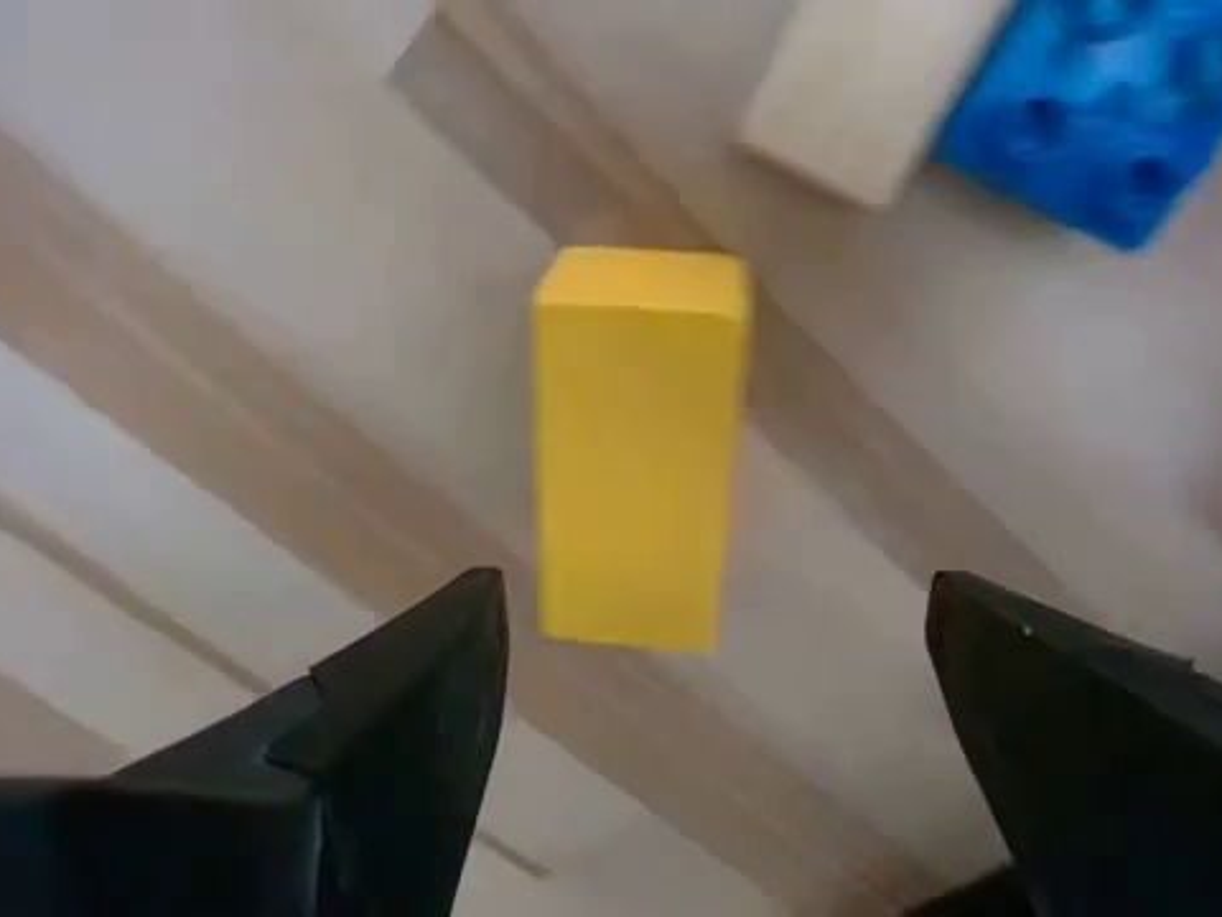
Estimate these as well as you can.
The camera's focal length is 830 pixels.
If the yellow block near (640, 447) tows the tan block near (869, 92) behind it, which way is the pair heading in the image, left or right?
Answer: left
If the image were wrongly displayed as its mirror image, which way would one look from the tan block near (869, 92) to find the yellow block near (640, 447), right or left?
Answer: right
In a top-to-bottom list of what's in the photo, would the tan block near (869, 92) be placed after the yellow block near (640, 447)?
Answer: no
